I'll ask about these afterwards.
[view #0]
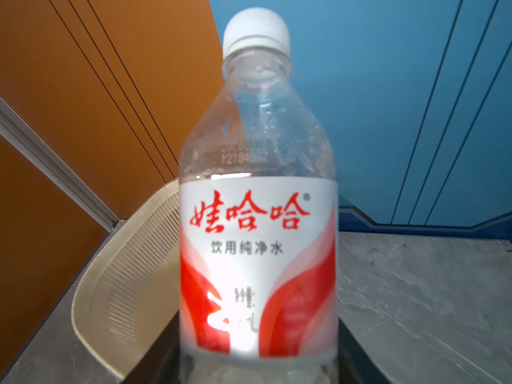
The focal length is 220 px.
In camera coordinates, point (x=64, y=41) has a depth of 0.394 meters.
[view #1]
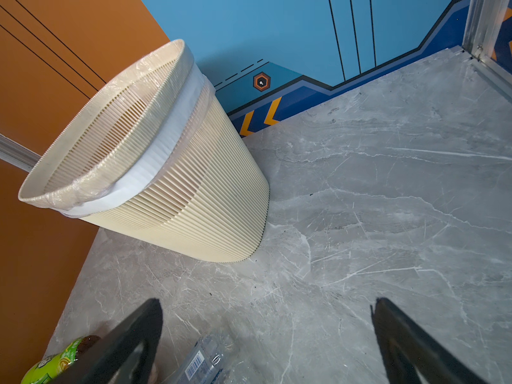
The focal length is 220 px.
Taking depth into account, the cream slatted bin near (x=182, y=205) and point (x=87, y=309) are 0.550 meters apart.
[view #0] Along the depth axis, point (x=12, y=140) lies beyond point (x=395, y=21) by 0.285 meters.
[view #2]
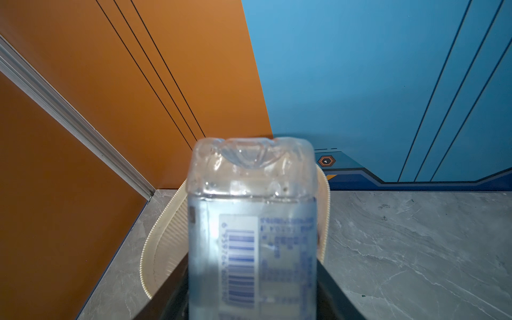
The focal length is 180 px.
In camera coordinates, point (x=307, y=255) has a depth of 0.066 meters.
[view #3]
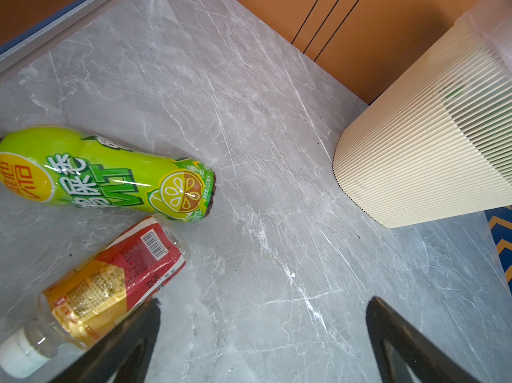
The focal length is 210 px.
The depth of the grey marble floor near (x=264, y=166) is 0.357 meters.
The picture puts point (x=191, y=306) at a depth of 0.243 meters.
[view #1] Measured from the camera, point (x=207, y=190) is 0.295 meters away.
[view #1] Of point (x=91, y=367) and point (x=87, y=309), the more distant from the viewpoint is point (x=87, y=309).
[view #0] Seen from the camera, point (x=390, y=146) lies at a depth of 0.406 meters.
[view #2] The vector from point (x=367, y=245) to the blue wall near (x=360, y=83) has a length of 0.358 meters.
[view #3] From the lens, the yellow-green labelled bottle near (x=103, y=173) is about 0.195 meters away.
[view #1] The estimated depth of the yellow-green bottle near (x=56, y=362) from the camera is 0.460 meters.
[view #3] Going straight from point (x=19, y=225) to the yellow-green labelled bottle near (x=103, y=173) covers 0.097 meters.
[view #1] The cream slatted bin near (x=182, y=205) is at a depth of 0.277 meters.
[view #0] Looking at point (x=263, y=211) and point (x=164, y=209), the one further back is point (x=164, y=209).
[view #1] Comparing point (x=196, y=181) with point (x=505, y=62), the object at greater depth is point (x=505, y=62).
